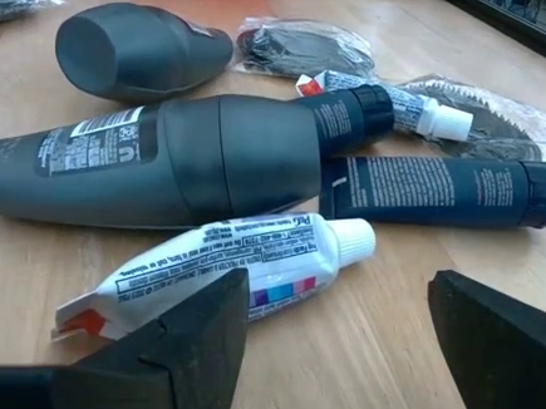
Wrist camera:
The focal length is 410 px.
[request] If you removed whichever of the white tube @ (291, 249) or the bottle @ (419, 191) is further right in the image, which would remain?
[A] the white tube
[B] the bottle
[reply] [A] the white tube
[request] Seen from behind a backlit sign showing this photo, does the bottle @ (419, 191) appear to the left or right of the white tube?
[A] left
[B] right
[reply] [A] left
